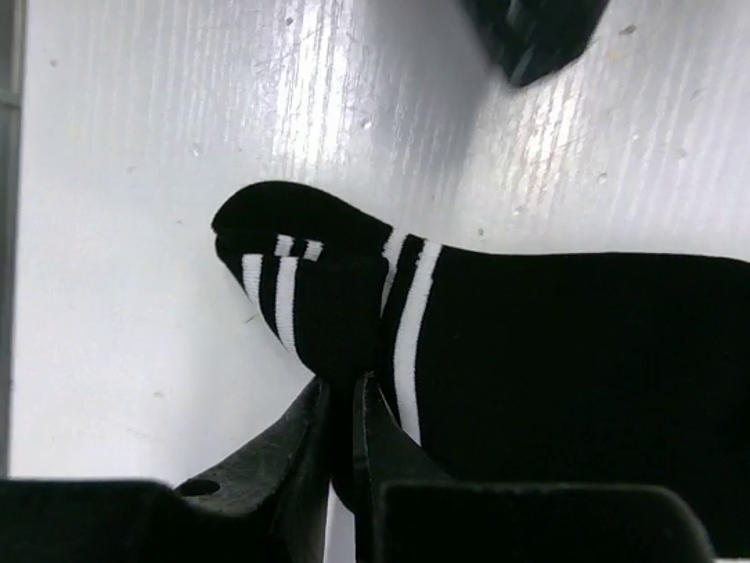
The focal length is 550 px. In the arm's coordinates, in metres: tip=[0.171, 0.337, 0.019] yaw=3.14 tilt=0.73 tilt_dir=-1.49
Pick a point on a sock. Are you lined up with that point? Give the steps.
Sock: at (616, 365)
Spot straight below the gripper: (344, 388)
Error right in the image ≈ 0.073 m
Error up in the image ≈ 0.006 m
Image right, in the arm's axes = (cos(yaw), sin(yaw)) = (cos(3.14), sin(3.14)) = (-1.000, 0.002)
Image up, in the arm's axes = (-sin(yaw), cos(yaw)) = (-0.002, -1.000)
Move = error right × image right + error up × image up = 0.073 × (-1.000, 0.002) + 0.006 × (-0.002, -1.000) = (-0.073, -0.006) m
Target = tip + move = (0.171, 0.337) + (-0.073, -0.006) = (0.098, 0.331) m
Length of the move = √((-0.073)² + (-0.006)²) = 0.073 m
Lined up (within 0.02 m)? 0.073 ≥ 0.02, so no
